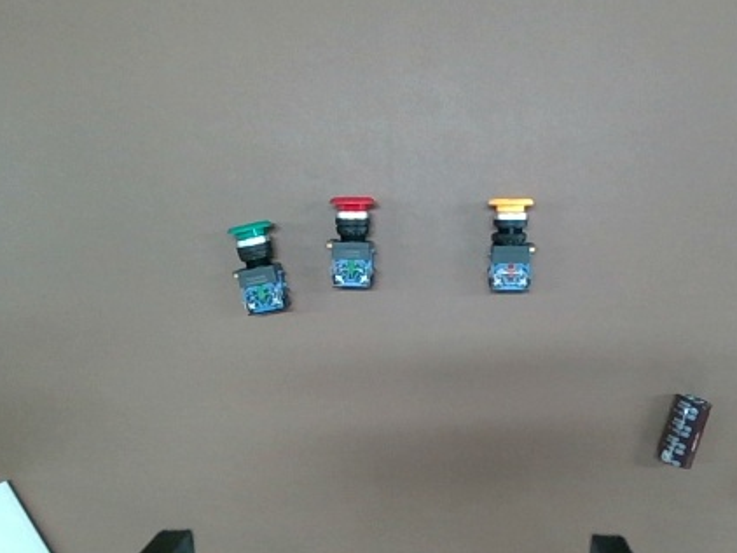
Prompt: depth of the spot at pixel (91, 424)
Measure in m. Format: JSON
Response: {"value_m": 0.657}

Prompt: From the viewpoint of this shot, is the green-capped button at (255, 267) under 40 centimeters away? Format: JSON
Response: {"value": false}

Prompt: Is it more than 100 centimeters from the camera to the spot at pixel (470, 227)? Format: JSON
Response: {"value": false}

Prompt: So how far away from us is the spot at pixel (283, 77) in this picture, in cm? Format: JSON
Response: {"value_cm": 61.0}

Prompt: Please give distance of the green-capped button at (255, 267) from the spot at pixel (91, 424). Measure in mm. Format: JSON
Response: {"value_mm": 222}

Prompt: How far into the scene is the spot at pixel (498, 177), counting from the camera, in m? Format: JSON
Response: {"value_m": 0.593}

